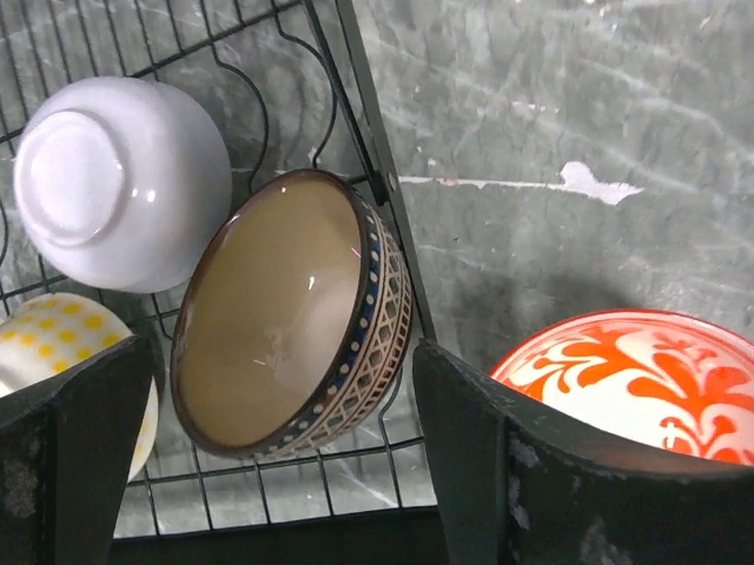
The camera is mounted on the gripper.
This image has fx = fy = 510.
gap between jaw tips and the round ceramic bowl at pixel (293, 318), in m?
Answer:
0.064
